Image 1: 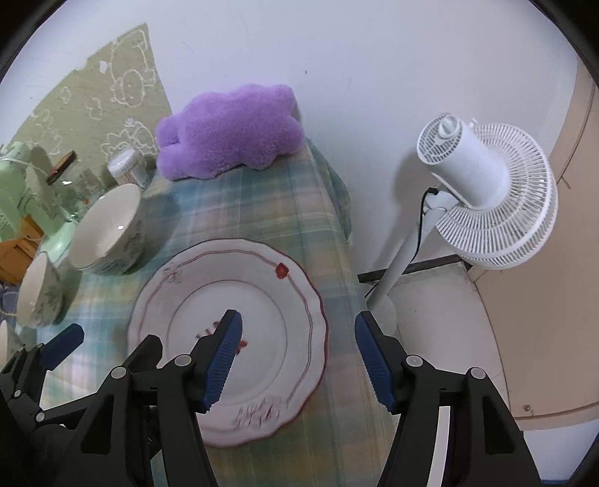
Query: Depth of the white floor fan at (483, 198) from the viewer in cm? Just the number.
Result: 27.0
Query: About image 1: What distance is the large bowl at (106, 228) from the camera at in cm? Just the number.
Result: 22.7
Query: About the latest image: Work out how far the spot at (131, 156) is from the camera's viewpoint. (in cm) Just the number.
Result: 27.1
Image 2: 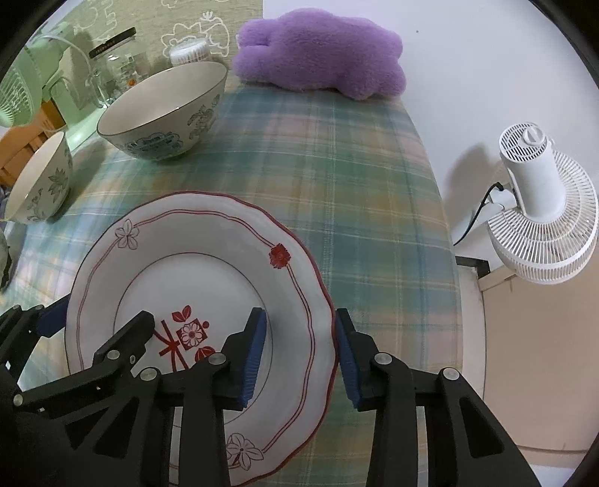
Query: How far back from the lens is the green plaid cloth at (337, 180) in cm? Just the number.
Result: 17.9
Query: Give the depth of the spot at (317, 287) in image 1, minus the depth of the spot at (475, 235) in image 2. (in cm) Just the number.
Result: -45.9
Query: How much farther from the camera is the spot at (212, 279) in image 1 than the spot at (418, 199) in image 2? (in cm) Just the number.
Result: 3.1
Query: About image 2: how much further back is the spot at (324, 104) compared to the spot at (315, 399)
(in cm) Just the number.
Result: 13.5
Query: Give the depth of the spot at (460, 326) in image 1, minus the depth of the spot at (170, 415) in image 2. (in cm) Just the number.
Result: 75.0
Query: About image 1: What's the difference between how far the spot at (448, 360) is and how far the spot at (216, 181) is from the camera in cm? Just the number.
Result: 44.1
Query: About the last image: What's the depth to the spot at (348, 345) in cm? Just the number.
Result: 8.8
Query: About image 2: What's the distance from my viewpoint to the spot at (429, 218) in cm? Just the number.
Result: 17.0
